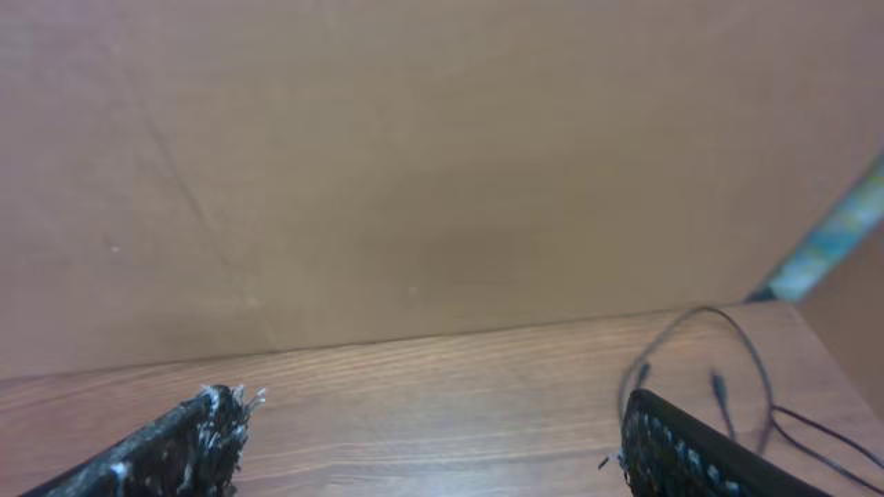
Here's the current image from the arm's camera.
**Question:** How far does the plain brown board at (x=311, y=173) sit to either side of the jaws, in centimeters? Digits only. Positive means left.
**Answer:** 11.5

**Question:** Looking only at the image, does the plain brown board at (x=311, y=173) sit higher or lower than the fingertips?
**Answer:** higher

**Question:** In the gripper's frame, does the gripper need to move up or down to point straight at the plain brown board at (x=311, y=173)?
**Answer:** down

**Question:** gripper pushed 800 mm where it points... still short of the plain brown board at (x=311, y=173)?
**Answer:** nope

